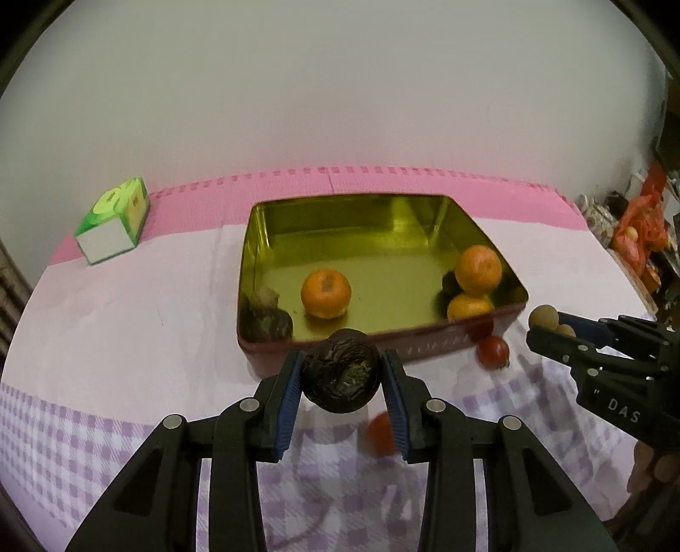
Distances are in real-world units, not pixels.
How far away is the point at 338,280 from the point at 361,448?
12.8 centimetres

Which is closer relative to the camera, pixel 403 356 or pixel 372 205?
pixel 403 356

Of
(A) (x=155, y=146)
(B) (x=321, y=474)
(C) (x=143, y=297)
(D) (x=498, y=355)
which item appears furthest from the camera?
(A) (x=155, y=146)

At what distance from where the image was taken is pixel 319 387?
102mm

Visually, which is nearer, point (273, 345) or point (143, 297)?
point (273, 345)

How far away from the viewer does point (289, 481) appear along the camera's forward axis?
133mm

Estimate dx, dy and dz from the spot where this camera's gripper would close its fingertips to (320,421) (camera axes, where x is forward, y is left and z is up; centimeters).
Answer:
(3.2, 1.4, -5.8)

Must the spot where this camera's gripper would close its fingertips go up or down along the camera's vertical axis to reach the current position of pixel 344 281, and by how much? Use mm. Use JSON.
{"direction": "up", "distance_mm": 39}

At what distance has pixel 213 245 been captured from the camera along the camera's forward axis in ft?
0.923

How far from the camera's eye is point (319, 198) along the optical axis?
27.0 centimetres

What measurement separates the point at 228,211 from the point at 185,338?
0.663 feet

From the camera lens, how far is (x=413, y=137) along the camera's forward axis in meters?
0.402

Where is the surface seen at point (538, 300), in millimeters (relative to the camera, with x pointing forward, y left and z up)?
(245, -233, -16)

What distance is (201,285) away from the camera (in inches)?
9.44

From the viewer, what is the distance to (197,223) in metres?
0.312

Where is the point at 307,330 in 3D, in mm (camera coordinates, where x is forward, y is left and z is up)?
(213, 28, -36)

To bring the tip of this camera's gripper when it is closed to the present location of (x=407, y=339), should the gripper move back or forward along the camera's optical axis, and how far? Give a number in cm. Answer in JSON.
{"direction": "forward", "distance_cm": 3.6}

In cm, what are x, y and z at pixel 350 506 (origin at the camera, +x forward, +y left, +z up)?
(12.3, -0.6, -13.9)

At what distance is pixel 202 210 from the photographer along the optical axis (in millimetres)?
334

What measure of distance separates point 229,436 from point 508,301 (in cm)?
24.0

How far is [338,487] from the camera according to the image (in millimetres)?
132

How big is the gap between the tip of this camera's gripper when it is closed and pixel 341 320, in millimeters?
91

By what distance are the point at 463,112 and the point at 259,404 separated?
0.530m

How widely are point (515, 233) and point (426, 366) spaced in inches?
11.29

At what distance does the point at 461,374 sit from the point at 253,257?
0.715 ft

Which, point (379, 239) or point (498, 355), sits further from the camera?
point (379, 239)

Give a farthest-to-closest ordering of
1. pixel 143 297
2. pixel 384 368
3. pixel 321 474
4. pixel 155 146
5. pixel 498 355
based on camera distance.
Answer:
pixel 155 146, pixel 143 297, pixel 498 355, pixel 321 474, pixel 384 368
